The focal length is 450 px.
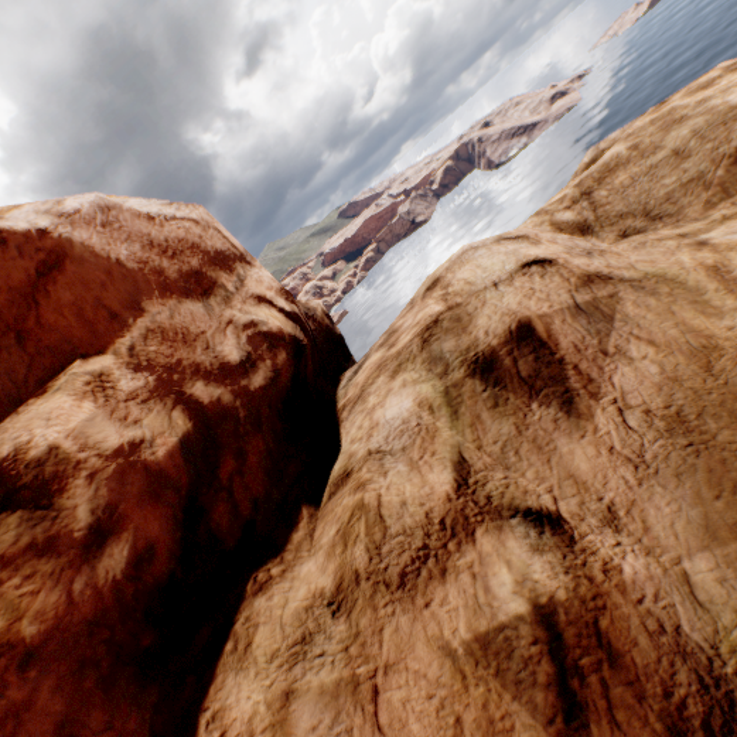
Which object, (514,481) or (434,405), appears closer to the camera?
(514,481)

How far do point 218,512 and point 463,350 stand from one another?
2522mm

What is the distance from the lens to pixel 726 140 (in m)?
5.02

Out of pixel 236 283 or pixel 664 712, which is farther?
pixel 236 283

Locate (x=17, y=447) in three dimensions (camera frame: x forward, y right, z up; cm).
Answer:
(271, -219, -50)

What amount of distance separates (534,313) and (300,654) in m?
3.09

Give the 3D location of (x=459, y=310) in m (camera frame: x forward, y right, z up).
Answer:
(4.65, 0.91, 0.58)

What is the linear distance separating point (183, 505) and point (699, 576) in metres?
3.18

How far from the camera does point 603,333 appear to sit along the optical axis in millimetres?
3745

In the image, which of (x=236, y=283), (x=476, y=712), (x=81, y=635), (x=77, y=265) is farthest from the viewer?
(x=236, y=283)

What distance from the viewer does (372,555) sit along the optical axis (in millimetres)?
2909

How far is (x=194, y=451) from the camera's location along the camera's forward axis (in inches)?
128

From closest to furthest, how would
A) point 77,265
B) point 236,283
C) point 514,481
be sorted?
point 514,481 → point 77,265 → point 236,283

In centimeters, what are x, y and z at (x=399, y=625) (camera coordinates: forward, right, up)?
(264, 18, -152)

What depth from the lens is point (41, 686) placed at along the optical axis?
2045 mm

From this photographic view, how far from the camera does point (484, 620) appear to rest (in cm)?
263

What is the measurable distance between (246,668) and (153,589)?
0.72m

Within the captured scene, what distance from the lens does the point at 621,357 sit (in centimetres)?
357

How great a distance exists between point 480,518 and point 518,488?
1.38 feet

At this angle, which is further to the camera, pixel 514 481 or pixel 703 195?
pixel 703 195

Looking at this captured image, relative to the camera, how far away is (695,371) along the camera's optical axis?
322 centimetres

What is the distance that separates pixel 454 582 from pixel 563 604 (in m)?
0.62

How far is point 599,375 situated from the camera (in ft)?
11.7
